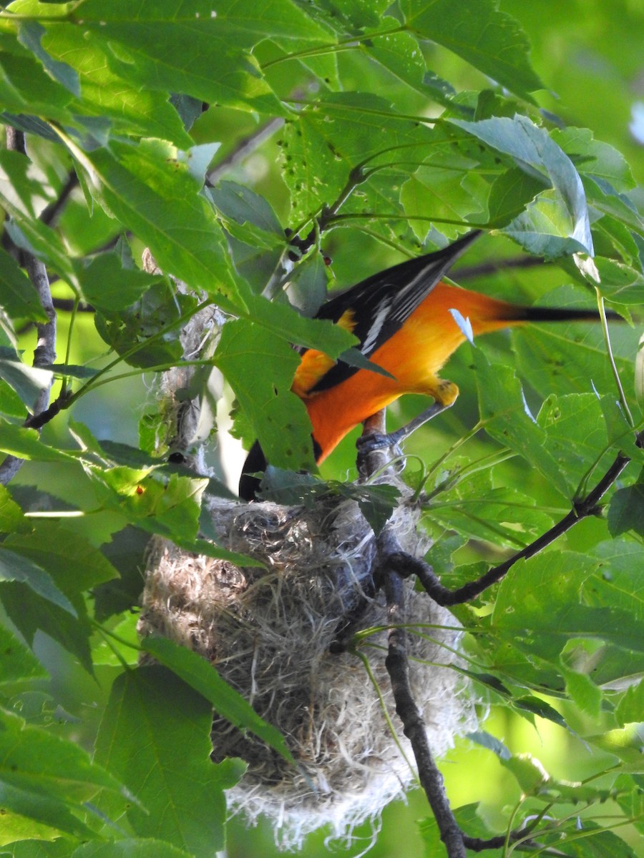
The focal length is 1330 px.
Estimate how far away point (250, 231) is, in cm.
45.2
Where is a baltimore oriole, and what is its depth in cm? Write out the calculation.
Pixel: (396, 346)
Edges: (240, 482), (474, 292)
Size in pixels = sqrt((474 - 240)**2 + (482 - 292)**2) = 301 px
Real size ~ 14.9 cm
Distance = focal length * real size / size in pixels = 1330 * 14.9 / 301 = 65.8 cm
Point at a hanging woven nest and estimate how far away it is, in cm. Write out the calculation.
Pixel: (298, 638)
Edges: (143, 260), (379, 814)
Size in pixels = sqrt((379 - 143)**2 + (814 - 260)**2) = 602 px
Real size ~ 23.2 cm
Distance = focal length * real size / size in pixels = 1330 * 23.2 / 602 = 51.3 cm
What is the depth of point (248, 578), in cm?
51.2
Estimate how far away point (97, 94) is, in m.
0.365
